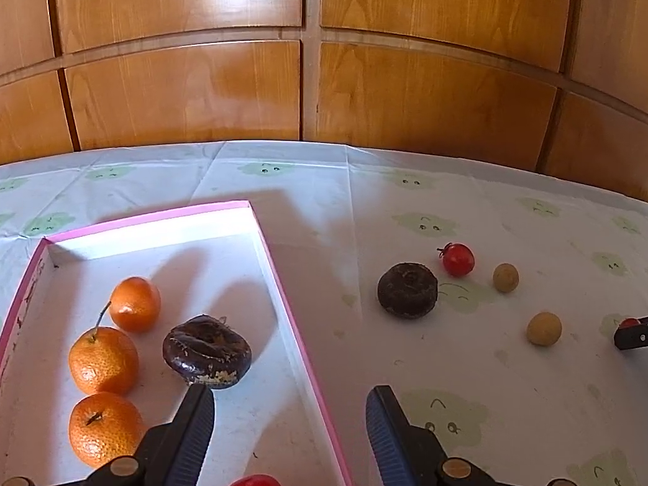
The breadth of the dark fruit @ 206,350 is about 46 mm.
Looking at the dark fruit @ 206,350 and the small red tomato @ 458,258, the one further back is the small red tomato.
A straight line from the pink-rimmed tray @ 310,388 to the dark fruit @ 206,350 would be 55 mm long.
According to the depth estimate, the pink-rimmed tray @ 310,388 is 179 mm from the camera.
